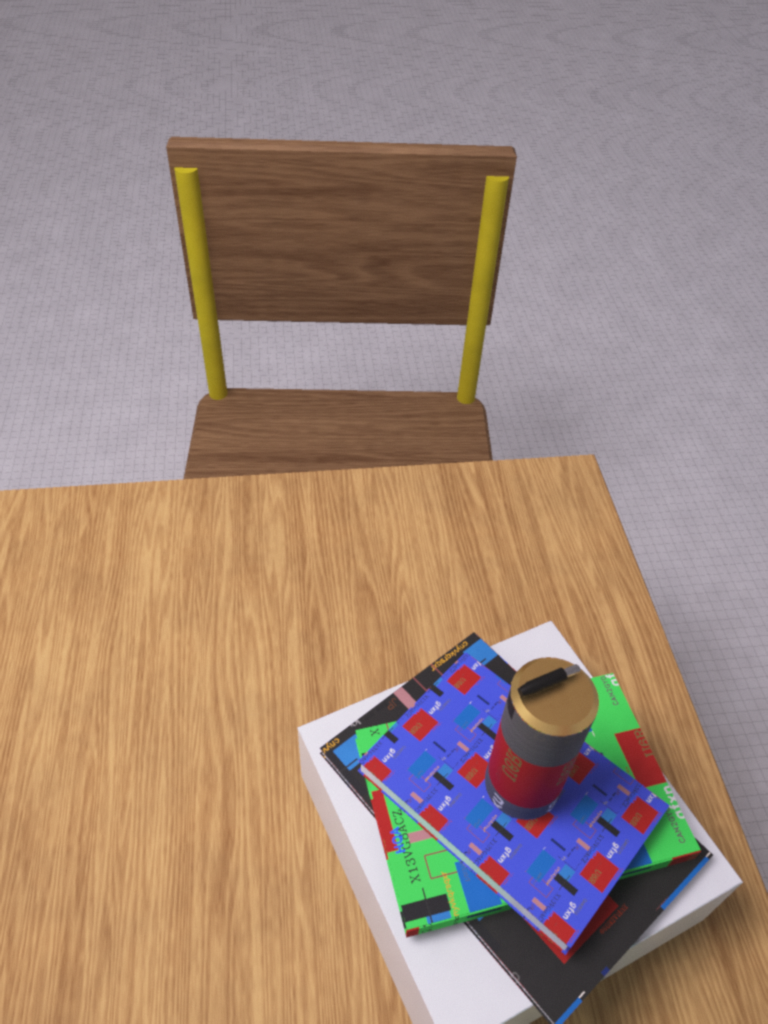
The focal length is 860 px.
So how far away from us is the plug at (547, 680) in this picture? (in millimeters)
508
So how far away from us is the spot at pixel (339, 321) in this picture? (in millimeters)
1211
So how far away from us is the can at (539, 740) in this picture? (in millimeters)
507
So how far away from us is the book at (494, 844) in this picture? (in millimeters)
585
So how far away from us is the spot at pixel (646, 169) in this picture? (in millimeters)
2797
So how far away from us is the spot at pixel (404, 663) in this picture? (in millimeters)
831
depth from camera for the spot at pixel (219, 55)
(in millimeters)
3275
